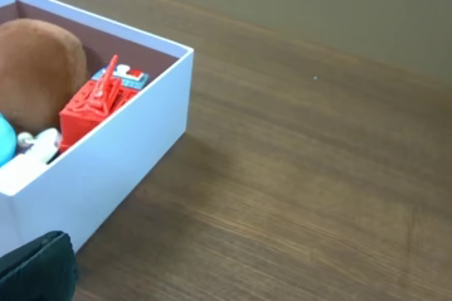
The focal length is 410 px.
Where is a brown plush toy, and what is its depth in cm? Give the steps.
Position in the image: (23, 69)
Edges: (2, 113), (50, 24)
Size in pixels = √((50 − 2)² + (113 − 24)²) = 101 px
True size ≈ 7.8 cm
Depth = focal length × true size ÷ size in pixels = 410 × 7.8 ÷ 101 = 31.7 cm
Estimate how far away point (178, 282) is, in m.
0.272
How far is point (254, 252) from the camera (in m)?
0.304
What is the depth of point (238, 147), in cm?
39.7
